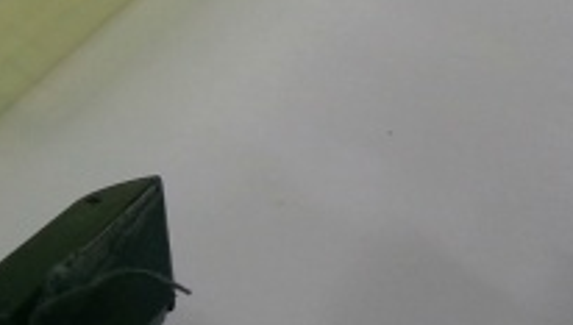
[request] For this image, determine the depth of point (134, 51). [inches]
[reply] 7.3 inches
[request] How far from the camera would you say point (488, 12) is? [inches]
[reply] 6.1 inches
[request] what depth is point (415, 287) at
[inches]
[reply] 5.0 inches
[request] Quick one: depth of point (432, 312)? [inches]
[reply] 4.8 inches
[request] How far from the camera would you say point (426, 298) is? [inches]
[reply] 4.9 inches
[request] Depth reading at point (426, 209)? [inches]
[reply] 5.3 inches
